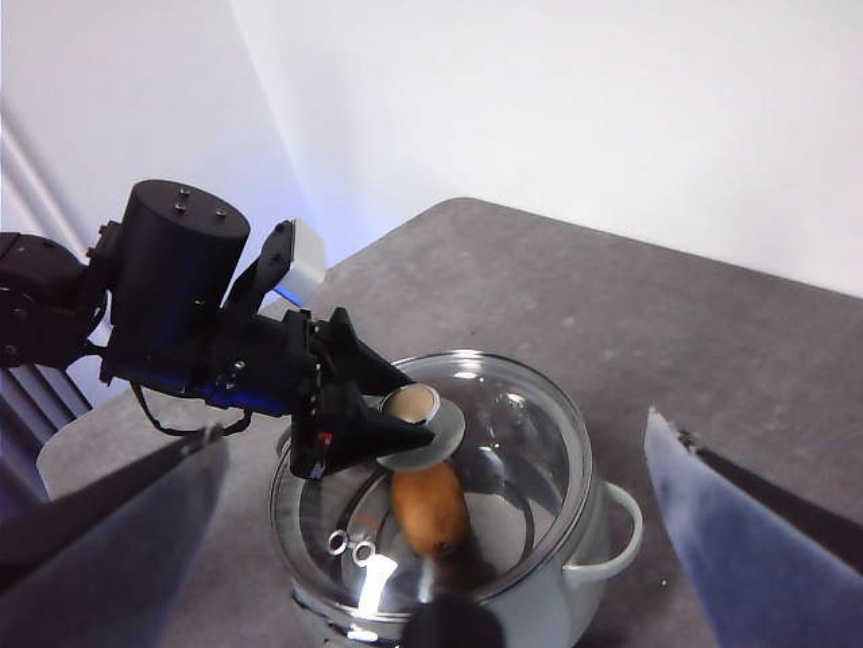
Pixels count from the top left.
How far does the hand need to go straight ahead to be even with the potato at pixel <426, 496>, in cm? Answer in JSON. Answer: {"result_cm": 26.5}
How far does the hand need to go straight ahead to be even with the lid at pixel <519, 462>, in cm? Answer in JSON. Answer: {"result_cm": 33.1}
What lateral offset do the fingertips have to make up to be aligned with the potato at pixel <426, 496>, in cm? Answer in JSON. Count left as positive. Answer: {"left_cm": 1.1}
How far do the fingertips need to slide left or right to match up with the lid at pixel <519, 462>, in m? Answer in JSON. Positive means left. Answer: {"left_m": -0.068}
